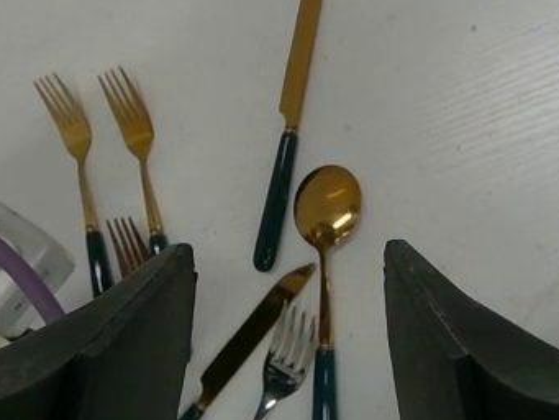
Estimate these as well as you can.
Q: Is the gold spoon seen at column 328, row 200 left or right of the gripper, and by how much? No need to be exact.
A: 16 mm right.
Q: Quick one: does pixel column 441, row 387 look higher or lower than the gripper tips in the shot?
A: Lower.
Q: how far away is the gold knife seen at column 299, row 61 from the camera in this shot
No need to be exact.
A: 381 mm.
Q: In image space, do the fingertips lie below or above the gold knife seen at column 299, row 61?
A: Below.
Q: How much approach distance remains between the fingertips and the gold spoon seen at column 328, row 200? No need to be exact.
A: 140 mm.
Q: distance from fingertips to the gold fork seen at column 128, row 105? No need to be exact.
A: 307 mm.
